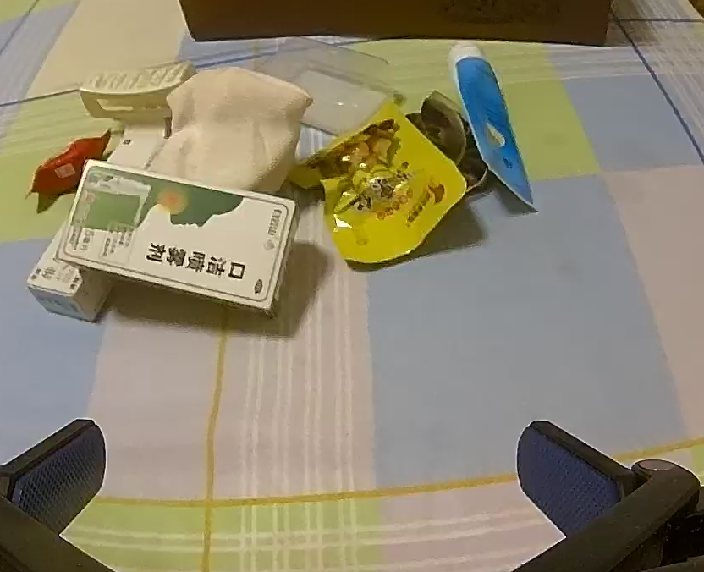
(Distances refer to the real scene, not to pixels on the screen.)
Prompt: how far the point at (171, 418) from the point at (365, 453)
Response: 9.7 cm

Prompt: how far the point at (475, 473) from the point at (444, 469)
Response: 1.4 cm

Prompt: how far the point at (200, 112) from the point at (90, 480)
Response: 26.7 cm

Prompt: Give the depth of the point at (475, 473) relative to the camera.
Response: 26.6 cm

